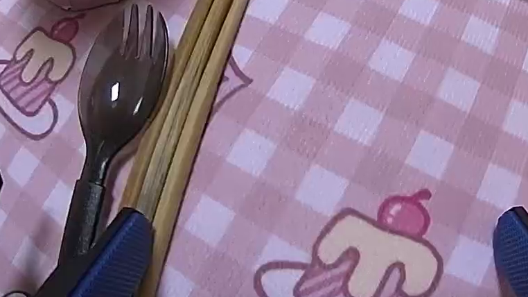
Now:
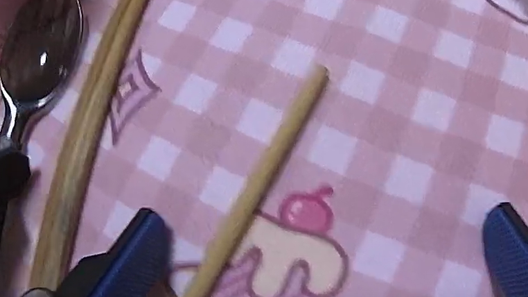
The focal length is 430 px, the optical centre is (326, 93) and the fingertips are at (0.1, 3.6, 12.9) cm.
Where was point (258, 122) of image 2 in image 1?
[358, 122]
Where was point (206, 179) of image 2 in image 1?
[303, 177]
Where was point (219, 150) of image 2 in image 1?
[317, 148]
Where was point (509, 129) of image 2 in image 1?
out of view
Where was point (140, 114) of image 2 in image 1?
[230, 105]
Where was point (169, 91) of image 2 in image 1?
[262, 84]
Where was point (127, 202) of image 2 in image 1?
[215, 196]
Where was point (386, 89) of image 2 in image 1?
[480, 98]
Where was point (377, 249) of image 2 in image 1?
[469, 253]
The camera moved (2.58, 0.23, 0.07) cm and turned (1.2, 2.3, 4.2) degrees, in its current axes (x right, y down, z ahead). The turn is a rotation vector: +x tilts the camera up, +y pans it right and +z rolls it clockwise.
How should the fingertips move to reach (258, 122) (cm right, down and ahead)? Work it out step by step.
Match in image 1: (358, 122)
Lens distortion: small
Corrected for the turn = (358, 122) rotated by (-1.2, -2.3, -4.2) degrees = (343, 129)
Disparity in x = 343 - 258 = 85 px
Pixels from centre = 343 - 326 = 17 px
Depth = (focal length * move right - pixels from centre * move ahead) / disparity = (430 * 2.58 - 17 * 0.07) / 85 = (1109.4 - 1.19) / 85 = 1108.21 / 85 = 13.0 cm
Right of the camera = (x - centre x) * depth / focal length = (258 - 326) * 13.0 / 430 = -2.1 cm
Down from the camera = (y - centre y) * depth / focal length = (122 - 93) * 13.0 / 430 = 0.9 cm
Offset = (right, down, depth) - fingertips = (-2.1, 0.9, 13.0) - (0.1, 3.6, 12.9) = (-2.2, -2.7, 0.1) cm
If I closed now, would that point be between the fingertips? no
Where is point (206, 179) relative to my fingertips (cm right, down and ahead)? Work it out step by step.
Match in image 1: (303, 177)
Lens distortion: small
Corrected for the turn = (303, 177) rotated by (-1.2, -2.3, -4.2) degrees = (292, 189)
Disparity in x = 292 - 206 = 86 px
Pixels from centre = 292 - 326 = -34 px
Depth = (focal length * move right - pixels from centre * move ahead) / disparity = (430 * 2.58 - (-34) * 0.07) / 86 = (1109.4 - (-2.38)) / 86 = 1111.78 / 86 = 12.9 cm
Right of the camera ~ -3.7 cm
Down from the camera ~ 2.7 cm
Offset = (right, down, depth) - fingertips = (-3.7, 2.7, 12.9) - (0.1, 3.6, 12.9) = (-3.8, -0.9, 0.0) cm
If I closed now, would that point be between the fingertips? maybe
